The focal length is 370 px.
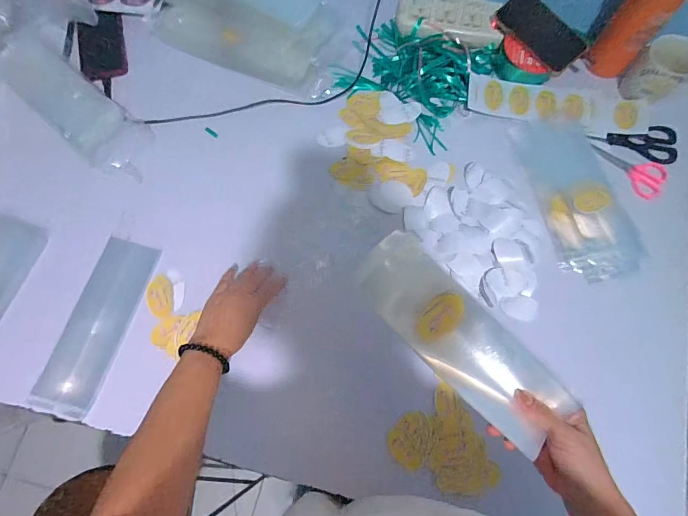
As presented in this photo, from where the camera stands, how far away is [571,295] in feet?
1.986

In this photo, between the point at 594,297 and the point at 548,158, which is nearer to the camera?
the point at 594,297

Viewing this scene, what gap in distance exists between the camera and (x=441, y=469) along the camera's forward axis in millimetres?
511

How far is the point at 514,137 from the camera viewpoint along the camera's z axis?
2.198 ft

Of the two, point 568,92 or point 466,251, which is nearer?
point 466,251

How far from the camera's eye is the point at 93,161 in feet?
2.194

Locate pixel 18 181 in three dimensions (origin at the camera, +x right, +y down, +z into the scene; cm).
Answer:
(-54.9, -12.8, 65.6)

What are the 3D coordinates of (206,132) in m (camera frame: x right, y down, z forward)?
(-0.250, -0.227, 0.693)

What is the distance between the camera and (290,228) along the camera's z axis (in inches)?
24.77

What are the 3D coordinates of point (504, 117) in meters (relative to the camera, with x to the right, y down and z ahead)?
(0.302, -0.260, 0.680)

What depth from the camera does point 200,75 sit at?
28.82 inches

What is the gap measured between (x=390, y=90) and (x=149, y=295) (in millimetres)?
560

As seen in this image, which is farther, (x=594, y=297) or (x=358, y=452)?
(x=594, y=297)

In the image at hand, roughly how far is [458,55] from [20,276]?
2.748ft

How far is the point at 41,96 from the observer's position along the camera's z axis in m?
0.703

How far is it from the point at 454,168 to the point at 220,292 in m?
0.442

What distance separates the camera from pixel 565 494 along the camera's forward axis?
14.11 inches

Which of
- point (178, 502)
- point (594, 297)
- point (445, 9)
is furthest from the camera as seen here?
point (445, 9)

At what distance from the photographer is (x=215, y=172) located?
2.200 feet

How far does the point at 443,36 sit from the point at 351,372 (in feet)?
2.122

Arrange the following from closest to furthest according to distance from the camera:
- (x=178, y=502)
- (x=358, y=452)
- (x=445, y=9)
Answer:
(x=178, y=502) → (x=358, y=452) → (x=445, y=9)

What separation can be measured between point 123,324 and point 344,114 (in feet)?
1.700

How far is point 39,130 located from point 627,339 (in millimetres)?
1080
